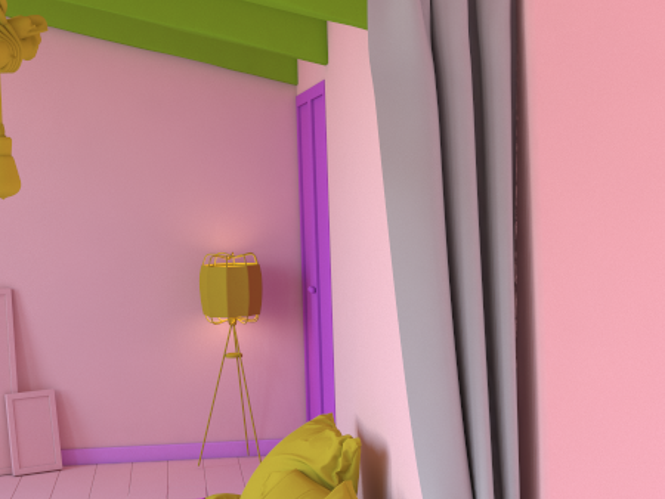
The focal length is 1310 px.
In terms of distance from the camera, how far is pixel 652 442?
3.54m

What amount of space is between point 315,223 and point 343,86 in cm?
174

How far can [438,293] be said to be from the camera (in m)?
3.52

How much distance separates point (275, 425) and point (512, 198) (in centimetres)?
625

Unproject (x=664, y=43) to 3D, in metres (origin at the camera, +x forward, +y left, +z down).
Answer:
(3.48, -0.87, -0.55)

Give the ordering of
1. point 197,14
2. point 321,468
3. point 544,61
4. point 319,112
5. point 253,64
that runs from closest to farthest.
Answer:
point 544,61 < point 321,468 < point 197,14 < point 319,112 < point 253,64

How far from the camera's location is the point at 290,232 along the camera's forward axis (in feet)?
31.0

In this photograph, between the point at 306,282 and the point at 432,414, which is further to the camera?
the point at 306,282

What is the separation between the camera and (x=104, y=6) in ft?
24.1

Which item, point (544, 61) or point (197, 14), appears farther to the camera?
point (197, 14)

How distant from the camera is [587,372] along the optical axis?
350 centimetres

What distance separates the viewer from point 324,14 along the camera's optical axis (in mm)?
5692

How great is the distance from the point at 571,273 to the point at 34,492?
5875 mm

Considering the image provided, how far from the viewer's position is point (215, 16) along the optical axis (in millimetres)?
7437

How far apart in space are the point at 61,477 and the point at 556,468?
6.04 meters

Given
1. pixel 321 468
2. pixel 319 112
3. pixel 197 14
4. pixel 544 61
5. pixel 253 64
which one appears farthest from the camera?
pixel 253 64

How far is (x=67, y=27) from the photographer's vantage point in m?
9.03

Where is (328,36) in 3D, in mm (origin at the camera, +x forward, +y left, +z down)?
(7466, 22, -1225)

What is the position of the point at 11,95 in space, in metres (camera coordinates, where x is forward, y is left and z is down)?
(9.14, 2.27, -1.09)

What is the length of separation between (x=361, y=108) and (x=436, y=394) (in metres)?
3.00

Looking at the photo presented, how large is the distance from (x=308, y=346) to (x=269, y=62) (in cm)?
204

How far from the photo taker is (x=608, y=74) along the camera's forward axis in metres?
3.47

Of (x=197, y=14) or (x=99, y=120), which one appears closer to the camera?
(x=197, y=14)
